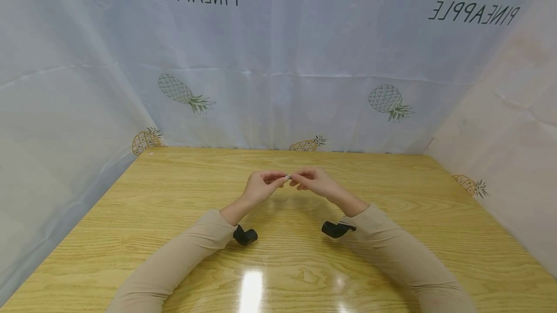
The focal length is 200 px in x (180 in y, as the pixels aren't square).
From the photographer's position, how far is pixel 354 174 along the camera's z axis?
624 mm

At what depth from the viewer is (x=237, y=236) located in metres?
0.387

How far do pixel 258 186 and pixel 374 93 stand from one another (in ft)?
1.492

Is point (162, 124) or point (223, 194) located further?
point (162, 124)

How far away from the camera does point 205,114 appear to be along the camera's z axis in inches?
23.65

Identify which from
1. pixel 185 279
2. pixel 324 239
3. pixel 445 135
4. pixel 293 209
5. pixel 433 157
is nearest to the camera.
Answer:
pixel 185 279

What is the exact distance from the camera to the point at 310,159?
26.93 inches

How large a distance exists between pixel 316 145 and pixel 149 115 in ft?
1.770

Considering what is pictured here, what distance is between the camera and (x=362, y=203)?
0.374 metres

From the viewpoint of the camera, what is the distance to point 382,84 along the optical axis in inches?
22.11

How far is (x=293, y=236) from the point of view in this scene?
1.473ft

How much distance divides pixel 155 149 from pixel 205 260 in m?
0.470

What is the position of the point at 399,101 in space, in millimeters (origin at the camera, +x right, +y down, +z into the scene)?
(354, -179, 586)

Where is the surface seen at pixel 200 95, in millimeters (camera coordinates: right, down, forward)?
(-219, -189, 558)

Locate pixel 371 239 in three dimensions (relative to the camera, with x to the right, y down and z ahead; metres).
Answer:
(0.165, 0.166, 0.356)

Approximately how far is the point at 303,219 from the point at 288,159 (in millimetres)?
247

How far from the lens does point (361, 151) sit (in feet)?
2.373

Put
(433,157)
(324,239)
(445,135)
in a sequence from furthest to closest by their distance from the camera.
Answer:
(433,157) > (445,135) > (324,239)

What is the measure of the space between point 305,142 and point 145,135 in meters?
0.525

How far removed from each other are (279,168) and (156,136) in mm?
416

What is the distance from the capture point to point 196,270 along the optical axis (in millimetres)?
380

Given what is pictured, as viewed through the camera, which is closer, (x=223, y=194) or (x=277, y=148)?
(x=223, y=194)
